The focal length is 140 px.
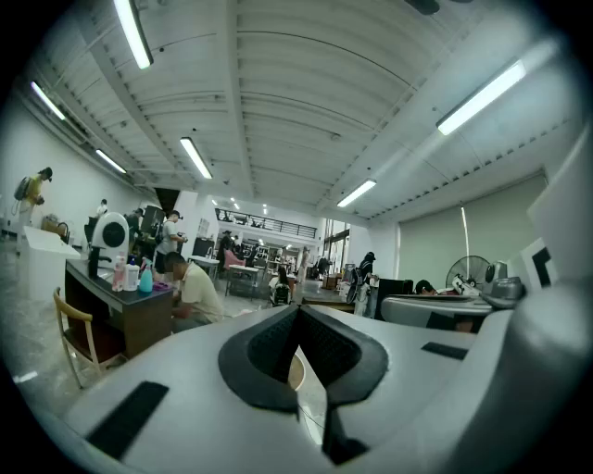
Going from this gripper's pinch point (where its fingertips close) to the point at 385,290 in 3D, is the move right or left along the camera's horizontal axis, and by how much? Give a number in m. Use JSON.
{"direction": "right", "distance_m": 1.216}

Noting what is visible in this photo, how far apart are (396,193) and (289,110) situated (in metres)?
2.657

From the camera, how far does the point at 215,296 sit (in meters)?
1.204

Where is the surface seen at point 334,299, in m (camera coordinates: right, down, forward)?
(1.052, 1.790, 3.561)

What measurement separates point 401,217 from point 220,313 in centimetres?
404.8

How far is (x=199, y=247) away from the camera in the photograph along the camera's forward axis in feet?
10.390

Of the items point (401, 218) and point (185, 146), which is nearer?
point (185, 146)

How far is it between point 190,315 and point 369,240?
4.480 meters

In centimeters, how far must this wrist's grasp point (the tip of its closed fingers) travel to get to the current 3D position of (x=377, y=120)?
204.7

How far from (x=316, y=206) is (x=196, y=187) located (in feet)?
11.515

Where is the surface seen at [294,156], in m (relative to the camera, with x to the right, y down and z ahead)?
(-0.028, -1.324, 2.174)

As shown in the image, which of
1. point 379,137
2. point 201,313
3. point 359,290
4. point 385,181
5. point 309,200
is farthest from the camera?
point 309,200

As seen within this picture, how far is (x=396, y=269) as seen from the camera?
3.007m

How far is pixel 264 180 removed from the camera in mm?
3040

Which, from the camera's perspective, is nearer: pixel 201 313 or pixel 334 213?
pixel 201 313

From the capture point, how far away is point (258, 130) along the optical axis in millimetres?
1686

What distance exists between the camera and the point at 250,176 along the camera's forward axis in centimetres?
276.5

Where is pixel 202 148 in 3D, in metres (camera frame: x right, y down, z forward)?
(-1.745, -1.618, 2.064)

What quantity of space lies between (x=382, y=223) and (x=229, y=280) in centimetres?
437.4

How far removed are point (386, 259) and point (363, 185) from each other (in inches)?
90.48

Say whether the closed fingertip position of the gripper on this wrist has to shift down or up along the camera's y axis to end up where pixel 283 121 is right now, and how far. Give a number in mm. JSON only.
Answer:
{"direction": "up", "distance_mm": 1534}

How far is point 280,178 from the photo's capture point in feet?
9.413

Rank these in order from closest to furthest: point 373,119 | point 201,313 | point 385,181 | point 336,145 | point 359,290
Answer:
point 201,313 → point 373,119 → point 336,145 → point 385,181 → point 359,290

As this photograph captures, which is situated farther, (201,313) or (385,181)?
(385,181)

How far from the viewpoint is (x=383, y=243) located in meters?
3.483

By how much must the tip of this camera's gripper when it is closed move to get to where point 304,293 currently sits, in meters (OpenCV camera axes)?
(0.249, 1.710, 3.899)

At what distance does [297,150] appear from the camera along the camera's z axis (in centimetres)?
201.4
